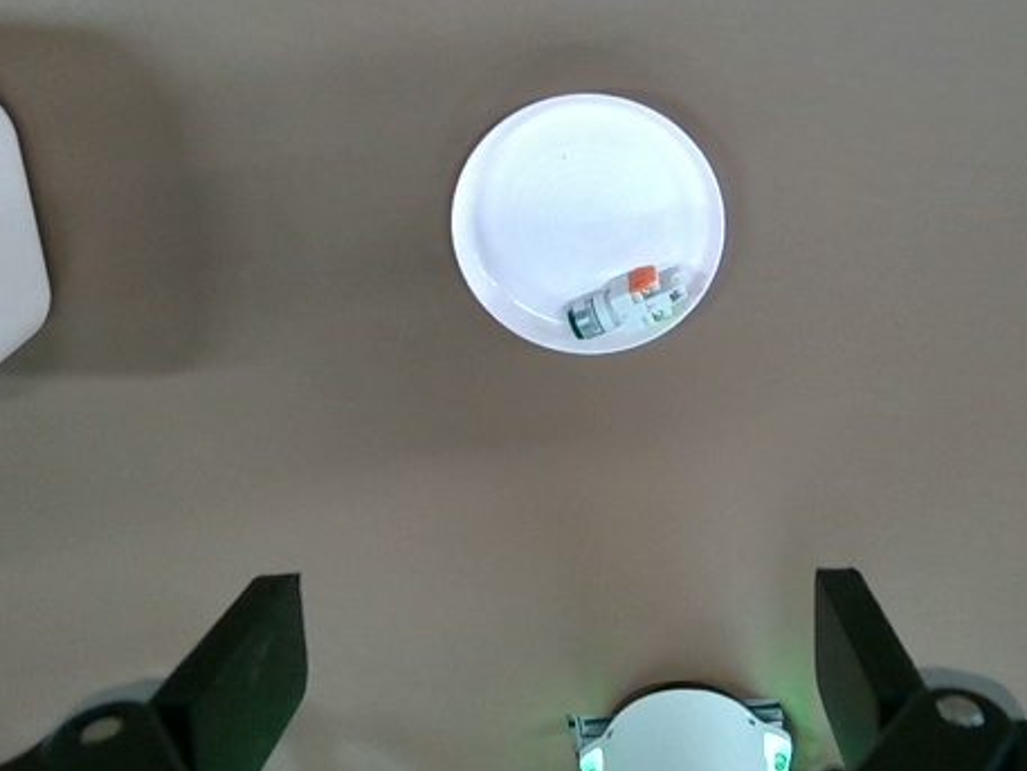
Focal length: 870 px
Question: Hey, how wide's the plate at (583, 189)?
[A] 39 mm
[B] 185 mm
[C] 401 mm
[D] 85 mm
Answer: B

